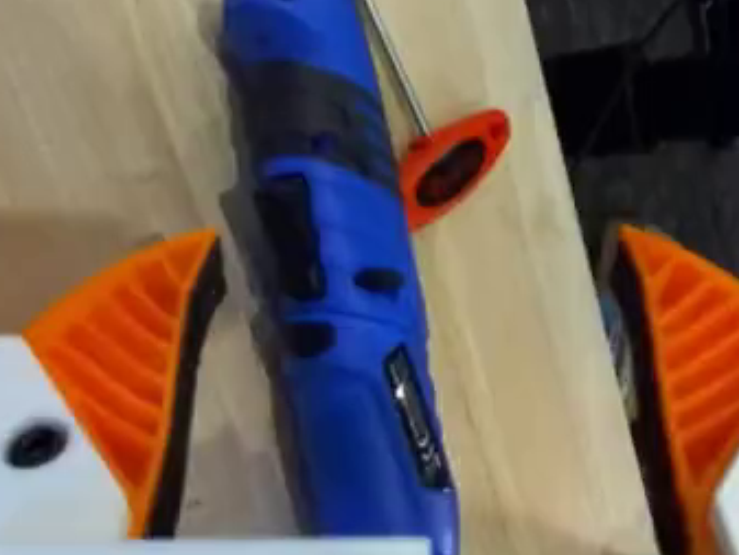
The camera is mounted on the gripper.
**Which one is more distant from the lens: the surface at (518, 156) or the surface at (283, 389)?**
surface at (518, 156)

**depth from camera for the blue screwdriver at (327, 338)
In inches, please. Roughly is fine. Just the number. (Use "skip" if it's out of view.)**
9

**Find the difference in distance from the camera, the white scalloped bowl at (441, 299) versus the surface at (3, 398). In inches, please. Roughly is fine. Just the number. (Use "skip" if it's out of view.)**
skip

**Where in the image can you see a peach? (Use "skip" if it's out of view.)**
skip

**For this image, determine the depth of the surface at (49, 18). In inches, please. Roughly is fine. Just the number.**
8

